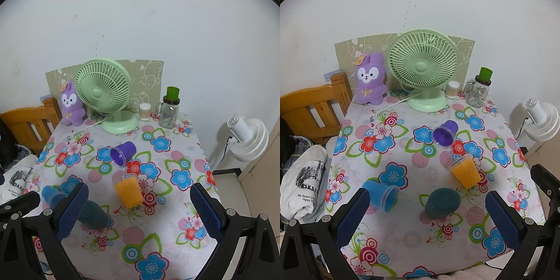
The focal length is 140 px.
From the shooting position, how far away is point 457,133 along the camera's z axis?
1.623ft

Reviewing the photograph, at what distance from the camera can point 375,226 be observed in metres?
0.292

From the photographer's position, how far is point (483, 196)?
0.349 metres

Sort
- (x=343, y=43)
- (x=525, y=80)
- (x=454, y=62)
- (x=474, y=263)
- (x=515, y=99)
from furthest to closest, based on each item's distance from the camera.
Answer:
(x=515, y=99) → (x=525, y=80) → (x=343, y=43) → (x=454, y=62) → (x=474, y=263)

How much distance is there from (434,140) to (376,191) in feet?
0.840

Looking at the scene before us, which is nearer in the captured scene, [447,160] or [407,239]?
[407,239]

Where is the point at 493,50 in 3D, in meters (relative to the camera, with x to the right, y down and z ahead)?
(0.338, -0.437, 0.490)

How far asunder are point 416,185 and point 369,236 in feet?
0.634

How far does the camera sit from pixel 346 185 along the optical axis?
35.3 centimetres

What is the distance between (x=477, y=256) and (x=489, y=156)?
0.328 metres

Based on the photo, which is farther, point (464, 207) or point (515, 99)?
point (515, 99)

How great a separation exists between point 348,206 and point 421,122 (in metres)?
0.456

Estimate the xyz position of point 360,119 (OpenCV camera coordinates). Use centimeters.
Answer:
(-23.6, -8.2, 51.7)

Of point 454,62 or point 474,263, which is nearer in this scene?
point 474,263

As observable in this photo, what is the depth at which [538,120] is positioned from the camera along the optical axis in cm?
61.2

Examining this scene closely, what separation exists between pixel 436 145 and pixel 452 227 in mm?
259

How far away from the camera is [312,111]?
2.058ft

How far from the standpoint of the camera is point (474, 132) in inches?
19.71

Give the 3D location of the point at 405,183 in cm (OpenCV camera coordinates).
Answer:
(-4.0, 12.0, 37.2)

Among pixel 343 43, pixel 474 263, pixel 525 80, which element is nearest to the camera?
pixel 474 263

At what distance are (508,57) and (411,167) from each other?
0.704 m

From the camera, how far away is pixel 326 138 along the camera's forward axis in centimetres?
78.0

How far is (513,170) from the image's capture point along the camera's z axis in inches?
15.87
